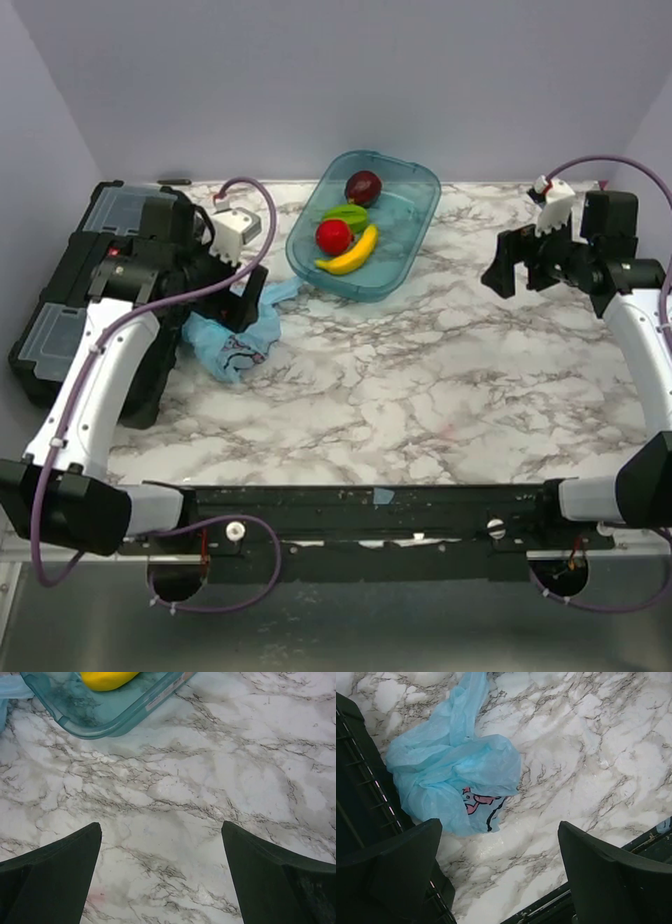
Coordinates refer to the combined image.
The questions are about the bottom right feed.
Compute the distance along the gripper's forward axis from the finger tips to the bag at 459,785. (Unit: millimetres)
Estimated 123 mm.
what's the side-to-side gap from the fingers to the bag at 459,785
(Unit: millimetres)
Maybe 59 mm left.
